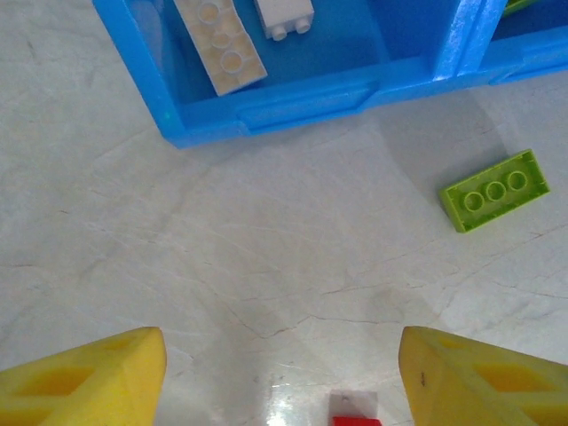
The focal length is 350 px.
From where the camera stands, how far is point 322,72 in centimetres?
22.8

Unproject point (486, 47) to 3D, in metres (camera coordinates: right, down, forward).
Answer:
(0.101, -0.081, 0.167)

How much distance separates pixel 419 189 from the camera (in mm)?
234

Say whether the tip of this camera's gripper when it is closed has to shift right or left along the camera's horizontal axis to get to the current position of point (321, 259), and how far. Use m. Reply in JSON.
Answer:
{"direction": "right", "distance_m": 0.028}

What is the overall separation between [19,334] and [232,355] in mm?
138

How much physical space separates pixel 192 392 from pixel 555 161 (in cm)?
29.1

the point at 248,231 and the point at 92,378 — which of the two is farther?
the point at 248,231

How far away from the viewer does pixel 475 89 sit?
23.6cm

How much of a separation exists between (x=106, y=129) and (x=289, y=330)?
7.02 inches

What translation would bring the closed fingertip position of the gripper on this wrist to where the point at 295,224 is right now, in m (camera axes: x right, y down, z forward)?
(0.010, -0.028, 0.138)

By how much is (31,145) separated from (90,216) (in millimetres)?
61

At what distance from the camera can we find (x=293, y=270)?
230 mm

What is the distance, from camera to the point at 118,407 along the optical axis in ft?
0.224

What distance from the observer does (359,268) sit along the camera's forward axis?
0.232 m

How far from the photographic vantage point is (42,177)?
0.224 m

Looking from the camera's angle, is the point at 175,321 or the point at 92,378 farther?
the point at 175,321

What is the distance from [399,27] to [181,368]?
0.832 feet

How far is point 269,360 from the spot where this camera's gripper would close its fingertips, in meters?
0.150

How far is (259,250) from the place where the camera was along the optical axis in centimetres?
22.9

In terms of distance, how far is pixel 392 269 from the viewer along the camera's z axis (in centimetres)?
23.3

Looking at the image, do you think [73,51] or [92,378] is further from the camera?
[73,51]

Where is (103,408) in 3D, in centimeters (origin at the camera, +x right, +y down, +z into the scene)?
(-3.2, 3.5, 6.3)

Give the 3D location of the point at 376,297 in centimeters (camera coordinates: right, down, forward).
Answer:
(6.5, 5.6, 23.2)

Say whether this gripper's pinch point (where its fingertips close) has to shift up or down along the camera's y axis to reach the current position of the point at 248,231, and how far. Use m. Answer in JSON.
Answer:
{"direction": "up", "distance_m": 0.024}

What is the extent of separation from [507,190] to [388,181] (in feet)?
0.252
